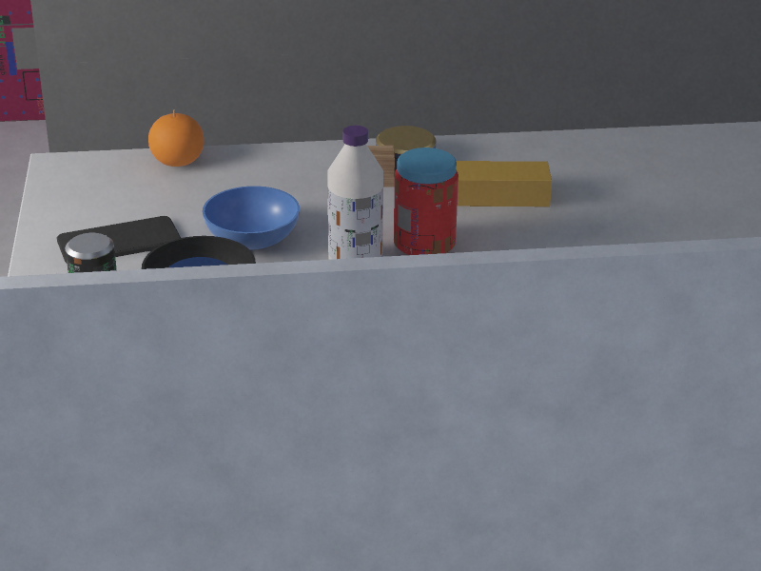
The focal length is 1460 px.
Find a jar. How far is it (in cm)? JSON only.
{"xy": [425, 202], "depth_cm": 179.7}
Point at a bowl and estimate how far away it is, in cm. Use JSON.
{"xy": [251, 215], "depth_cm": 191.5}
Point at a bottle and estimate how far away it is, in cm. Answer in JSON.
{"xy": [355, 199], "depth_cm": 175.2}
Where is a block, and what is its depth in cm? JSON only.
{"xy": [503, 184], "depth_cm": 194.3}
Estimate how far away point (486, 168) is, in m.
1.967
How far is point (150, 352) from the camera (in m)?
1.265
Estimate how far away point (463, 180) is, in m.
1.940
